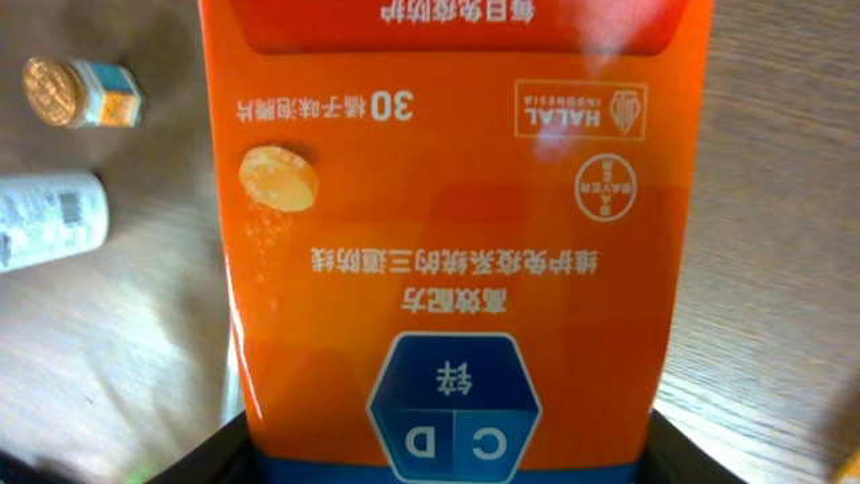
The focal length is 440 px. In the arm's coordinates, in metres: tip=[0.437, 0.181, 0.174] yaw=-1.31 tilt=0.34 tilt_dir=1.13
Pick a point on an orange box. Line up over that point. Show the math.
Orange box: at (454, 148)
Going straight down, the gripper lands at: (506, 238)
Gap right in the picture ≈ 0.011 m, after correcting for the viewing angle (in raw pixels, the point is left of the landing spot)
Gap up in the picture ≈ 0.054 m
Picture right, in the arm's axes = (cos(yaw), sin(yaw)) = (cos(-1.31), sin(-1.31)) = (0.258, -0.966)
Picture up, in the arm's axes = (-sin(yaw), cos(yaw)) = (0.966, 0.258)
Move = gap right · picture right + gap up · picture up = 0.011 · (0.258, -0.966) + 0.054 · (0.966, 0.258) = (0.055, 0.003) m
New position = tip + move = (0.437, 0.181) + (0.055, 0.003) = (0.492, 0.184) m
Length of the move = √(0.055² + 0.003²) = 0.055 m
Lined up before moving (within 0.02 m)? 0.055 ≥ 0.02, so no
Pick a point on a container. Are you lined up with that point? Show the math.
Container: at (51, 202)
Going straight down, the gripper lands at: (506, 238)
Gap right in the picture ≈ -0.320 m
Gap up in the picture ≈ 0.016 m
Picture right, in the arm's axes = (cos(yaw), sin(yaw)) = (cos(-1.31), sin(-1.31)) = (0.258, -0.966)
Picture up, in the arm's axes = (-sin(yaw), cos(yaw)) = (0.966, 0.258)
Move = gap right · picture right + gap up · picture up = -0.320 · (0.258, -0.966) + 0.016 · (0.966, 0.258) = (-0.067, 0.313) m
New position = tip + move = (0.437, 0.181) + (-0.067, 0.313) = (0.370, 0.494) m
Length of the move = √((-0.067)² + 0.313²) = 0.320 m
Lined up (within 0.02 m)? 0.320 ≥ 0.02, so no
